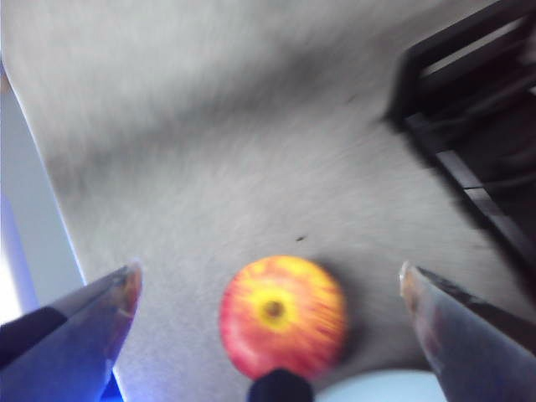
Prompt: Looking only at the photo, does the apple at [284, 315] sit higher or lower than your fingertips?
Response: lower

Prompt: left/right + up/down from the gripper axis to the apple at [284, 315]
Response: 6 mm right, 69 mm down

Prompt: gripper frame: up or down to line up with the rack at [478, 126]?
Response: up

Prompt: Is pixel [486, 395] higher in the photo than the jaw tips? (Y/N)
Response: N

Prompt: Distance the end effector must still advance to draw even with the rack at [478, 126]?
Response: 141 mm

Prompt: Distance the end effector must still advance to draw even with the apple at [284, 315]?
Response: 64 mm

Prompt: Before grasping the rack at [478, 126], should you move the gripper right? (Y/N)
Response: Y

